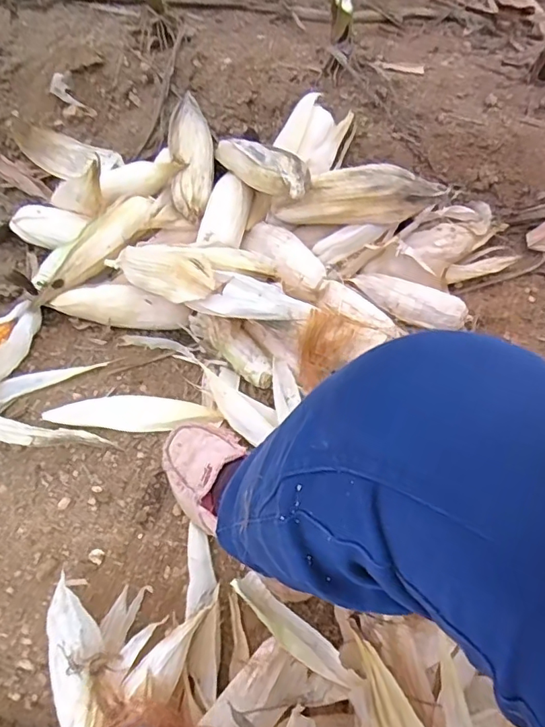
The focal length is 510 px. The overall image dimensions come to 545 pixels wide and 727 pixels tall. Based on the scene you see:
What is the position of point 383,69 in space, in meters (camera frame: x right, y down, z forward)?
(0.179, -0.476, 0.828)

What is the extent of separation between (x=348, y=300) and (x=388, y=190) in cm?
15.5

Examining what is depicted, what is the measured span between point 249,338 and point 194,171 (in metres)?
0.275

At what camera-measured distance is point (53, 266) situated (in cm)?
77.5

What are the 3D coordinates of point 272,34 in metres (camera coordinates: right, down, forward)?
(-0.001, -0.654, 1.016)

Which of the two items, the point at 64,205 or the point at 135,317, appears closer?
the point at 135,317

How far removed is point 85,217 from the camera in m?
0.810

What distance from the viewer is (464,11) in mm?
1013

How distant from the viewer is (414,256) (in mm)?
746

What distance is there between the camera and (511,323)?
75.8 centimetres

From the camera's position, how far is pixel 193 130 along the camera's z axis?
2.631ft

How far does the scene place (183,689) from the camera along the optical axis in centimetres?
50.9

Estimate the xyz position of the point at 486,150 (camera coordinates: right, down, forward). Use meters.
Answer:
(0.330, -0.329, 0.788)

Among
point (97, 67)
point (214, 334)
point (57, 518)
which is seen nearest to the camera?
point (57, 518)

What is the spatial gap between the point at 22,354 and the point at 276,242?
37.9 cm

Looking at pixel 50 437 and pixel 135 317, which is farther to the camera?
pixel 135 317

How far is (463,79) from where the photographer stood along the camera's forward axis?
32.42 inches

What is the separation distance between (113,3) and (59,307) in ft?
2.529

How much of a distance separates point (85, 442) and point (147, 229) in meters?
0.329

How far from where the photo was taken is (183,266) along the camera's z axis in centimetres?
59.8

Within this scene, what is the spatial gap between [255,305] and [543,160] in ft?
1.709

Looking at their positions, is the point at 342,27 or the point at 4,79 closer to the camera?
the point at 342,27

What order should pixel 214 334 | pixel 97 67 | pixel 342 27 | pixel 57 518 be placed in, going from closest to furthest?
pixel 57 518
pixel 214 334
pixel 342 27
pixel 97 67
